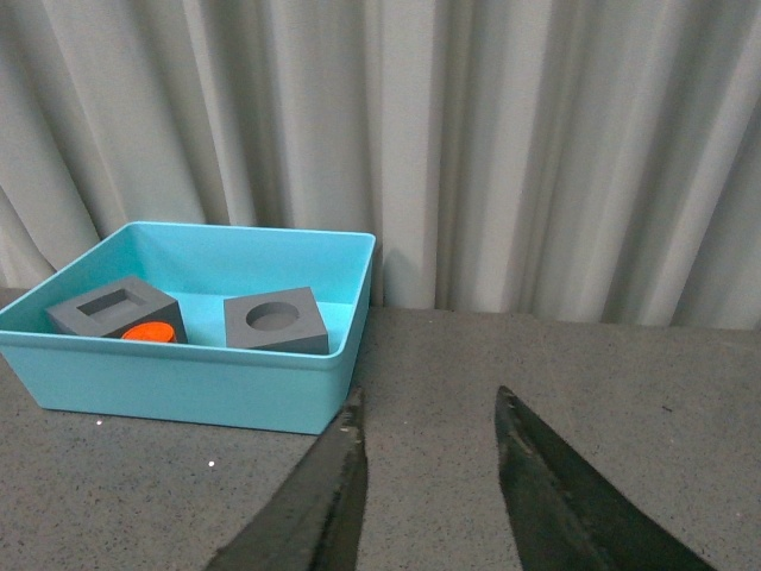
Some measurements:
camera to the blue box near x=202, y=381 distance pls
Answer in cm. Answer: approx. 40.6 cm
